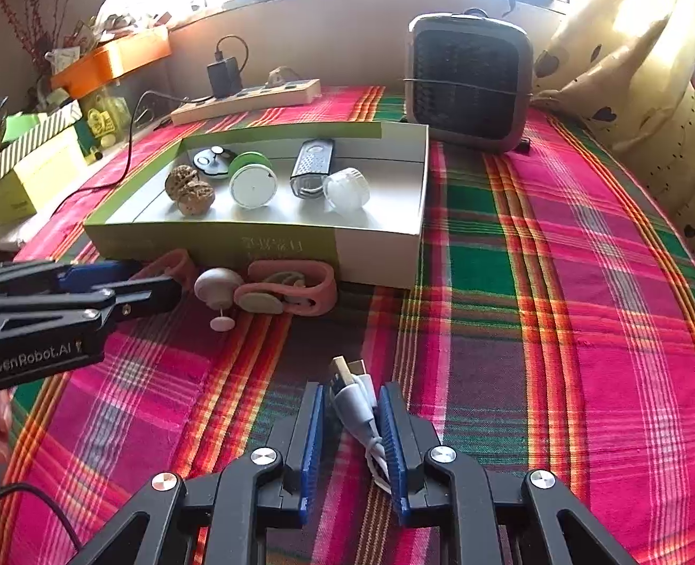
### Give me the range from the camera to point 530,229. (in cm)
19.3

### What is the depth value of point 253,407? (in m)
0.127

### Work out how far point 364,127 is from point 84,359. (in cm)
24.3

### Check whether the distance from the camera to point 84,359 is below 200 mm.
yes

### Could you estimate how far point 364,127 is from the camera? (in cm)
24.4

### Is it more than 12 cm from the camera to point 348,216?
yes

